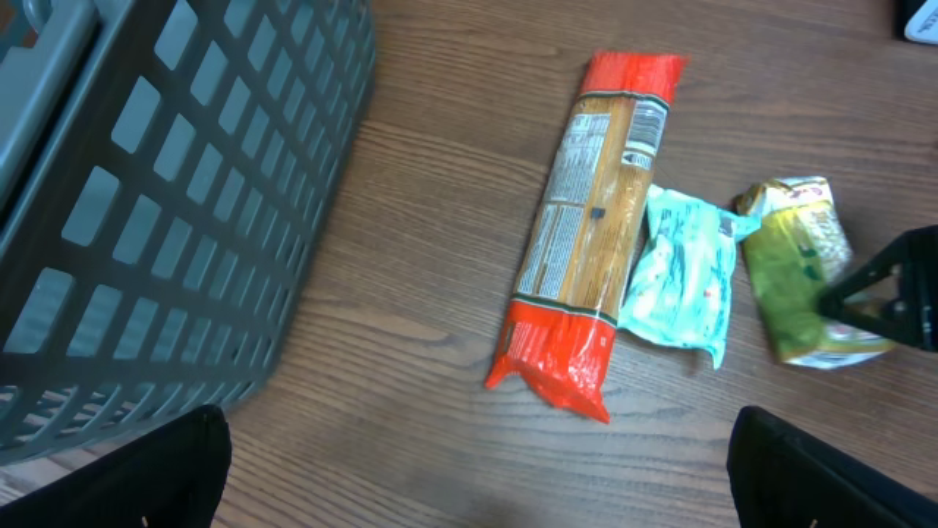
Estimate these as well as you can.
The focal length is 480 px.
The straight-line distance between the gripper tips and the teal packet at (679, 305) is 283 mm.
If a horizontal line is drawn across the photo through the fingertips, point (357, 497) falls below it.
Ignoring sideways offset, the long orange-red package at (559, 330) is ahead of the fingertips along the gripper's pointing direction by 206 mm.
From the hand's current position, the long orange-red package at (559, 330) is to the right.
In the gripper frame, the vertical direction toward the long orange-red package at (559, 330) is down.
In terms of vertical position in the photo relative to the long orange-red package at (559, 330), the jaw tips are further down.
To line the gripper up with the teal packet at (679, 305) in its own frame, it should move 147 mm right and 102 mm down.
